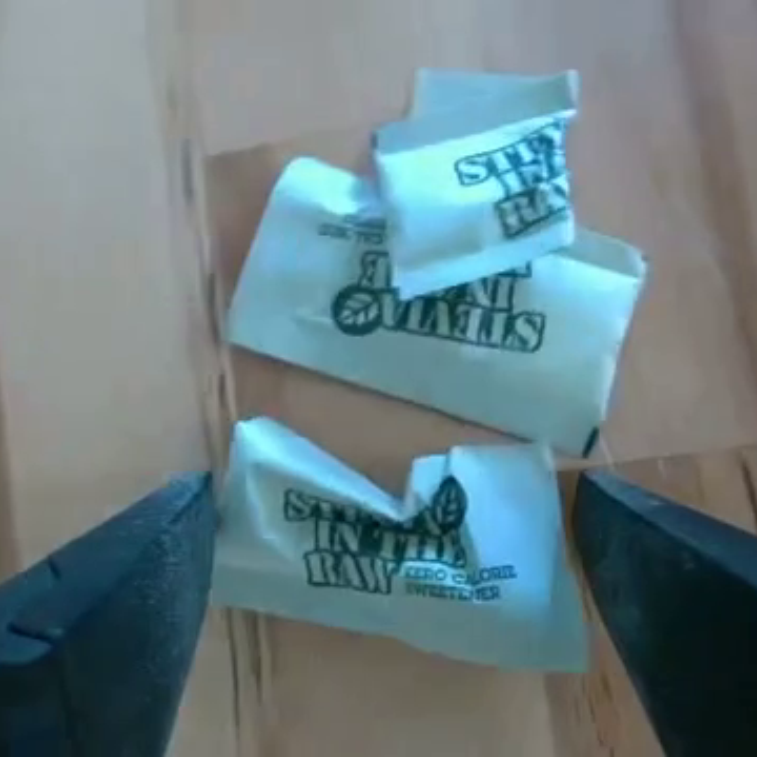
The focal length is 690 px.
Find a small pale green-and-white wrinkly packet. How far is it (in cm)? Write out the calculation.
Position in the image: (430, 568)
Endpoints: (222, 526), (565, 561)
Size in pixels = sqrt((565 - 222)**2 + (561 - 526)**2) = 345 px
Real size ~ 5.0 cm
Depth = focal length * real size / size in pixels = 690 * 5.0 / 345 = 10.0 cm
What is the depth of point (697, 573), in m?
0.076
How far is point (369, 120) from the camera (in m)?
0.106
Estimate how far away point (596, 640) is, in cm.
10.0
